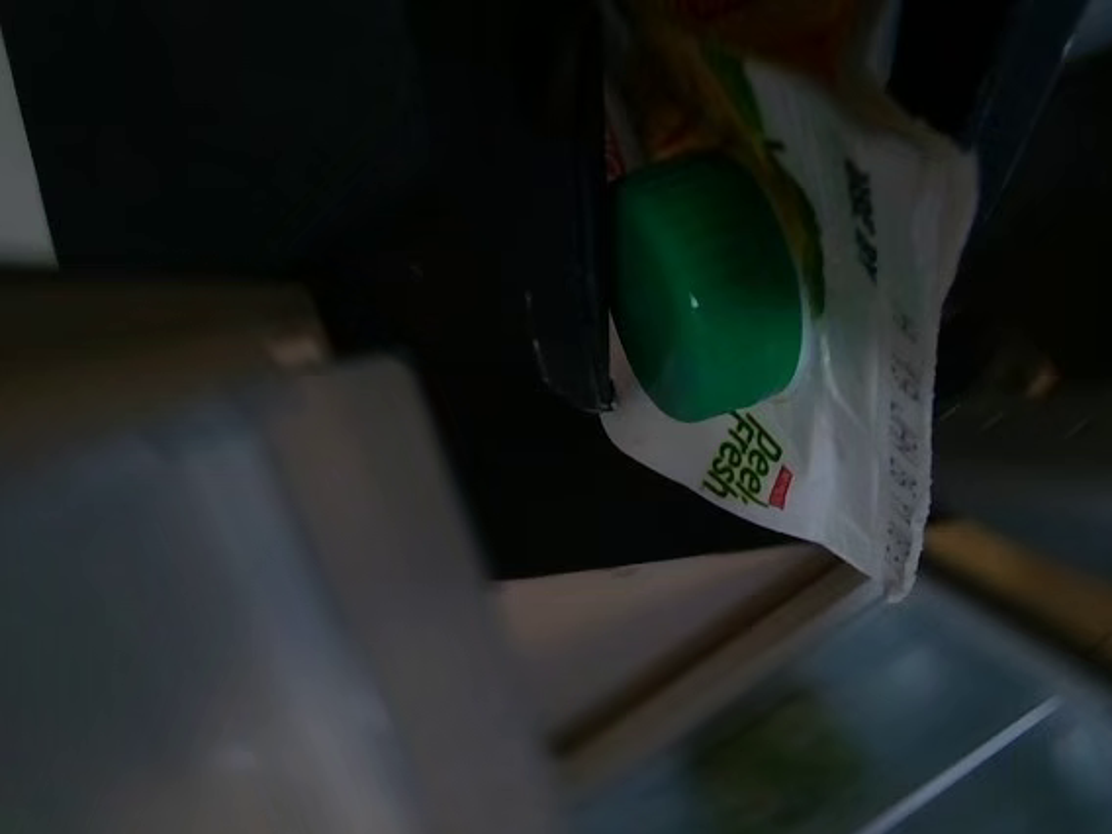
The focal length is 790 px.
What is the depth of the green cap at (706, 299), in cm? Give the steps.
Real size ≈ 2.5 cm
Edges: (667, 163), (738, 407)
Apparent size = √((738 − 667)² + (407 − 163)²) = 254 px
Distance = focal length × real size / apparent size = 790 × 2.5 / 254 = 7.8 cm
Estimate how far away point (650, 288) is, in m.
0.08
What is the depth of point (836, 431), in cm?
8.4
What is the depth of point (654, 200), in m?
0.07
